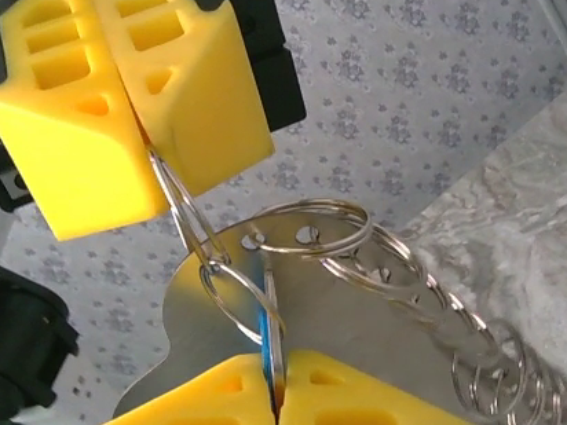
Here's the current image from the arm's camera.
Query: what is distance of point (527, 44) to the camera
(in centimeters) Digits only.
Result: 80.6
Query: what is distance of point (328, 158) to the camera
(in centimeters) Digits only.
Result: 81.2
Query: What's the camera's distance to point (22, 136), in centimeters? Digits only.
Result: 9.3
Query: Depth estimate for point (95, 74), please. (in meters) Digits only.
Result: 0.094
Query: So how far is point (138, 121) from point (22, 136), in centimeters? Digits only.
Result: 2.3
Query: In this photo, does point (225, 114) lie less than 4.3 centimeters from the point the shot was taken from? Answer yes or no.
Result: No.
